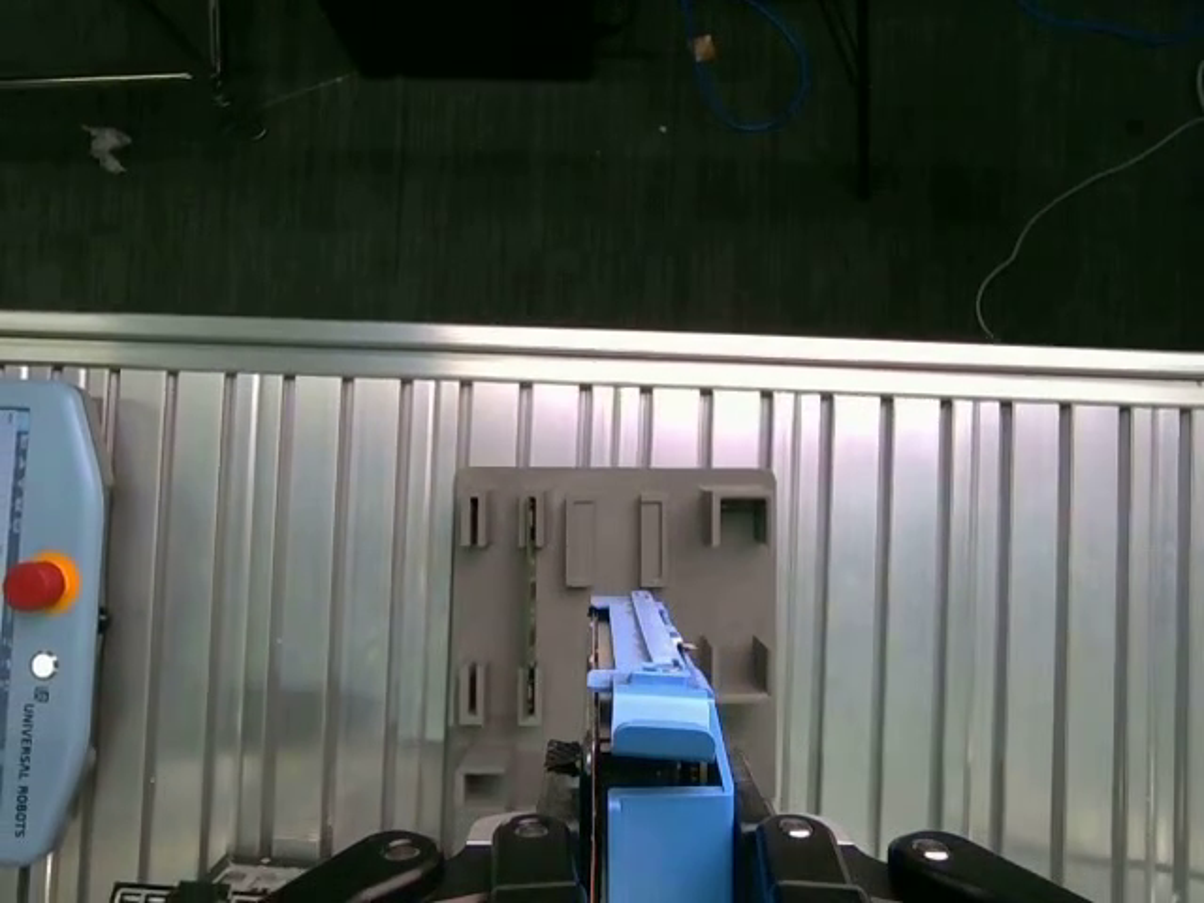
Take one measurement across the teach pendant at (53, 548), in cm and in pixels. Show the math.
Real span: about 28.4 cm
Opposite edges: (53, 380), (53, 847)
Span in pixels = 847 - 380 = 467 px
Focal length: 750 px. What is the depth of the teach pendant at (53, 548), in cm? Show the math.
Depth = focal length * real span / span in pixels = 750 * 28.4 / 467 = 45.6 cm
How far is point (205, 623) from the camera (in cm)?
48.8
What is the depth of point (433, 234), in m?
1.318
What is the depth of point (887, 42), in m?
1.319
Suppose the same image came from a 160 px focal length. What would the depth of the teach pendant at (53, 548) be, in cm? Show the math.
Depth = focal length * real span / span in pixels = 160 * 28.4 / 467 = 9.7 cm
